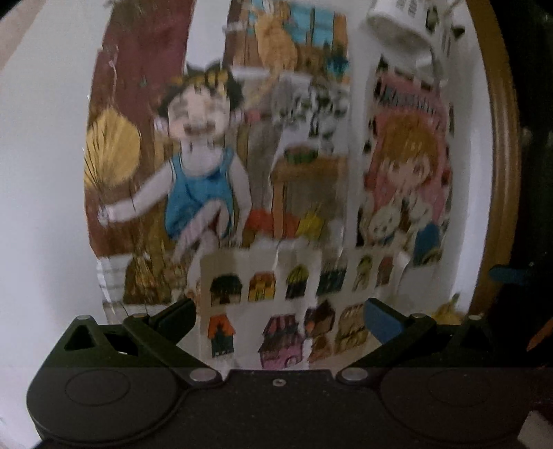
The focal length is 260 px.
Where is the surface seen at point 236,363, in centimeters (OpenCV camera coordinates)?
(-7.0, 21.1, 39.5)

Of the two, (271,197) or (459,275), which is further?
(459,275)

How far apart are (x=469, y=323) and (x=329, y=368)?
42.9cm

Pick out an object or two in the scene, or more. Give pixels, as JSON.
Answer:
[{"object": "white basket", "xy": [404, 27]}]

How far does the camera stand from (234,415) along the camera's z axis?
4.5 centimetres

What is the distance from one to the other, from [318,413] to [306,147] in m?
0.347

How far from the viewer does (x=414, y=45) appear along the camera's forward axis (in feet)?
1.036

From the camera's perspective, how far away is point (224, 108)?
0.993 ft

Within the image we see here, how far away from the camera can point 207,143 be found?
30.7 centimetres

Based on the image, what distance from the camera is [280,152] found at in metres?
0.340

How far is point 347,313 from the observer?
1.445ft

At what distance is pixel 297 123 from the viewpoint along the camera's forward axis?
0.337 m

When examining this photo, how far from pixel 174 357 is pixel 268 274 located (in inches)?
11.95

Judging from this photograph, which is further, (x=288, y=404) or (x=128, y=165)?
(x=128, y=165)

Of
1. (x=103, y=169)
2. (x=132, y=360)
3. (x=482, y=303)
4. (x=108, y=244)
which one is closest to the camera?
(x=132, y=360)

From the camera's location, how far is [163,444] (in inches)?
1.33

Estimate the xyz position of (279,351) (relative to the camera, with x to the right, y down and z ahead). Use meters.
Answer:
(0.000, 0.194, 0.412)

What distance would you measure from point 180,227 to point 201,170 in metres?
0.080
